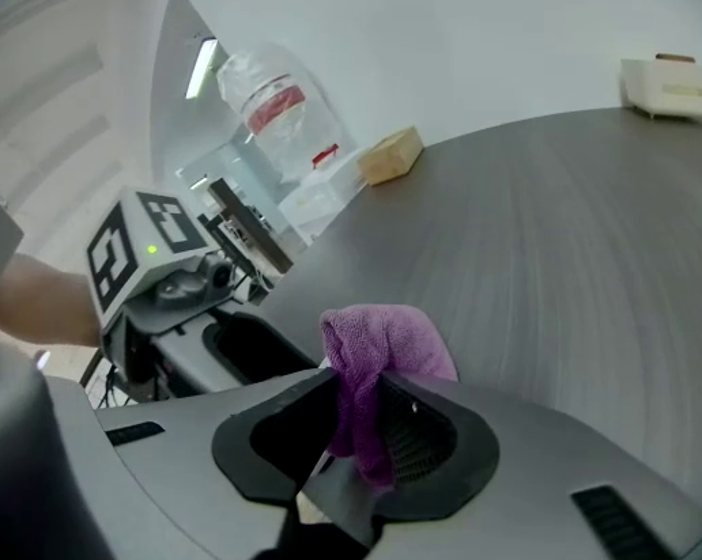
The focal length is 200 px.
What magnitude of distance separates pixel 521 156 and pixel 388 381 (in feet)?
1.318

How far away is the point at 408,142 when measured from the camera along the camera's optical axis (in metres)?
0.477

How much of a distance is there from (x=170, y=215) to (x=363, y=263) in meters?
0.219

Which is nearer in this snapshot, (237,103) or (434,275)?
(434,275)

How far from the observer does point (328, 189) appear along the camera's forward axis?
0.530 meters

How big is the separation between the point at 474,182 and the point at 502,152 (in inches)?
5.16

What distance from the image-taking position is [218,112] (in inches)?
105.91

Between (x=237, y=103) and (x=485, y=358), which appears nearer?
(x=485, y=358)

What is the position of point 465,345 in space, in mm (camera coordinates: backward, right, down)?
(-129, 80, 47)

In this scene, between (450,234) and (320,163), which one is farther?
(320,163)

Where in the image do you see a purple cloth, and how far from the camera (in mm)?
(369, 359), 106 mm

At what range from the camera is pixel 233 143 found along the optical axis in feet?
10.634

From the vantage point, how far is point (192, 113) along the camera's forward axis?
2409 millimetres

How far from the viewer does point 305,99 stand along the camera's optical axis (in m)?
0.466

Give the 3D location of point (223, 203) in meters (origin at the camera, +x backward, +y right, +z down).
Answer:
(-1.629, -1.171, -0.689)

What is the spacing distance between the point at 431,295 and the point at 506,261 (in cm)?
7.4

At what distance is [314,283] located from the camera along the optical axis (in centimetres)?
30.9

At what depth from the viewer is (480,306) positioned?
0.466 feet
